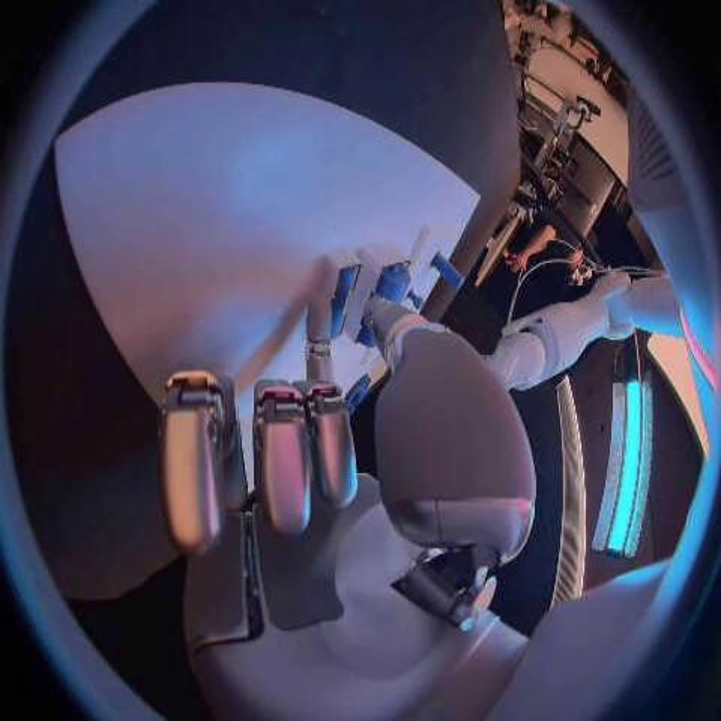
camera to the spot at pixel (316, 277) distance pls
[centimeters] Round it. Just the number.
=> 12
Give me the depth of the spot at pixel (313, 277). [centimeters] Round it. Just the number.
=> 12
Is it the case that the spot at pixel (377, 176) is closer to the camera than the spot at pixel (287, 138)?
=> No.
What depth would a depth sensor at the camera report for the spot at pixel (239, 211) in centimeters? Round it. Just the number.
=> 6
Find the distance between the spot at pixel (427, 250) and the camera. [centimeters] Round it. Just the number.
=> 20
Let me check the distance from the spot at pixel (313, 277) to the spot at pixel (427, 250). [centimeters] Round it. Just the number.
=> 15
